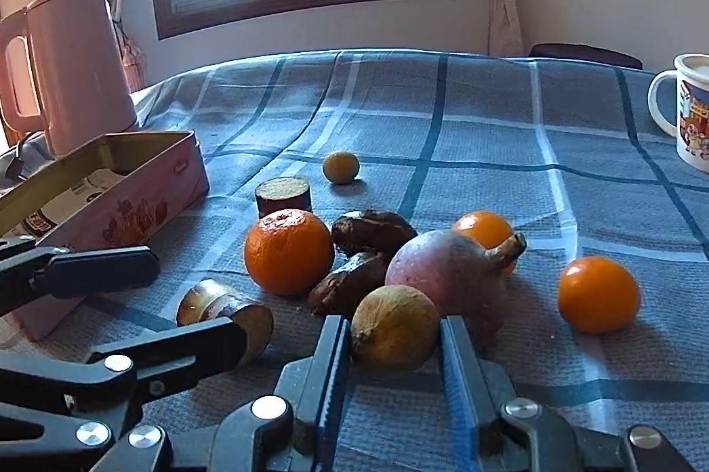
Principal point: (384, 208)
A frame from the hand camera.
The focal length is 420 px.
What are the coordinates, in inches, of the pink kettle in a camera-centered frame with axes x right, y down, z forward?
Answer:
(-16.0, -7.2, 15.1)
